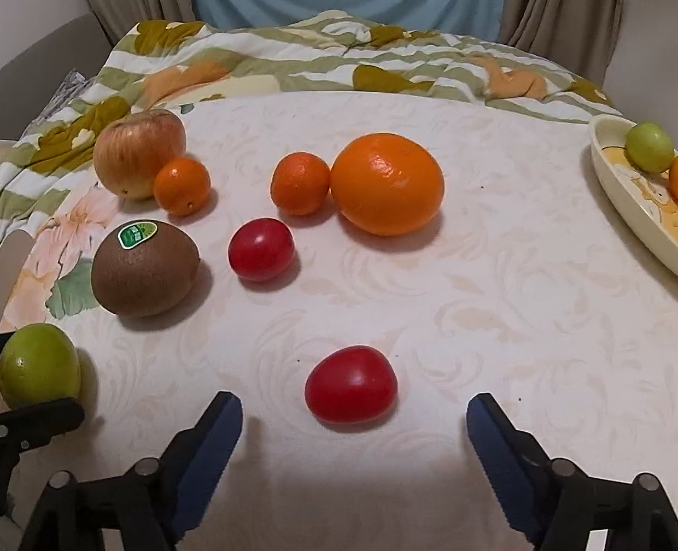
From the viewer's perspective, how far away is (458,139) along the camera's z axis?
231 millimetres

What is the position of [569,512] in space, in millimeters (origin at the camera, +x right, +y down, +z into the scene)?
(50, 50, 46)

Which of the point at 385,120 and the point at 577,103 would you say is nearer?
the point at 385,120

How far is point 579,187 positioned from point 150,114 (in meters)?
0.314

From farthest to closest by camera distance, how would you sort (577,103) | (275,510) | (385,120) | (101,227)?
1. (577,103)
2. (385,120)
3. (101,227)
4. (275,510)

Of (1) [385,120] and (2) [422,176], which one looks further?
(1) [385,120]

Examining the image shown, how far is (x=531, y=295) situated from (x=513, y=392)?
0.178 ft

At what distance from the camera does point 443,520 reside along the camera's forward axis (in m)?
0.100

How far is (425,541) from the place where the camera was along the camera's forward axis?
0.314ft

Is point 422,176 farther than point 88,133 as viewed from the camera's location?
No

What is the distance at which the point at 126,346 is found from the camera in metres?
0.153

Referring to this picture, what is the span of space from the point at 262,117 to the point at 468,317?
0.234 m

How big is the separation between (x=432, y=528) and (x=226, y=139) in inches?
11.39

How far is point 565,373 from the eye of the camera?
0.129 metres

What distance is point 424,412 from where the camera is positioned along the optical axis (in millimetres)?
127

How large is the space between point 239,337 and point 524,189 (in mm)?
199

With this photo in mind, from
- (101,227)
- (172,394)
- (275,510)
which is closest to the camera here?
(275,510)

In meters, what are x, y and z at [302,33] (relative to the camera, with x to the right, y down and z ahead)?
(-0.112, -0.711, 0.791)

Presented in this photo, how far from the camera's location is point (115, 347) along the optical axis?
15.3cm

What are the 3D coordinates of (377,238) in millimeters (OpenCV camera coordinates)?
(21, -20, 179)

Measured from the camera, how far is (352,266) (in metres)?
0.170

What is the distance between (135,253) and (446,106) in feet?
0.877

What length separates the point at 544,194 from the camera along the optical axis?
19.6 centimetres
